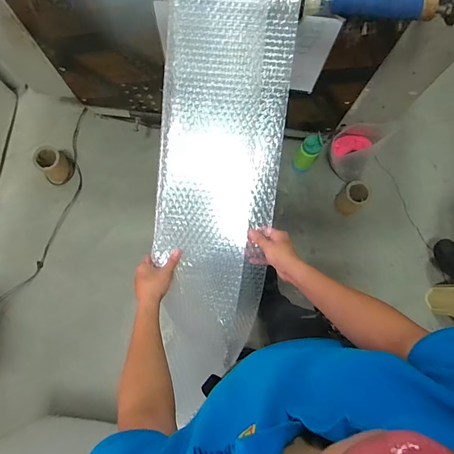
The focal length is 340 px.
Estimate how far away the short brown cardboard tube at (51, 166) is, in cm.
135.1
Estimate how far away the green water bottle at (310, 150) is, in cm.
129.9
